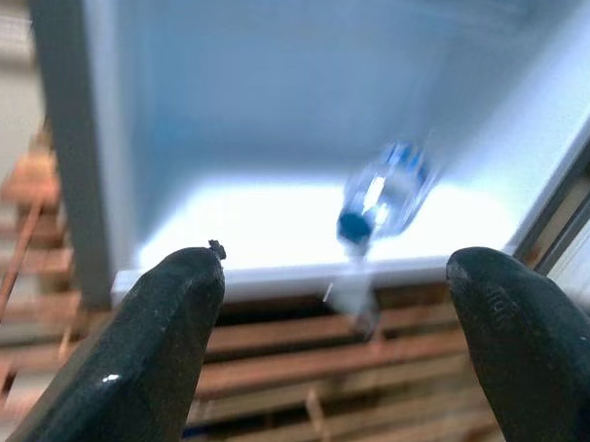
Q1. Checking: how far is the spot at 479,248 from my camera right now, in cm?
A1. 9.3

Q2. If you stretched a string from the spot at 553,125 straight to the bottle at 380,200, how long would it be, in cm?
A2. 16.6

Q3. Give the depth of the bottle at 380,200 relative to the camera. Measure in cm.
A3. 35.6

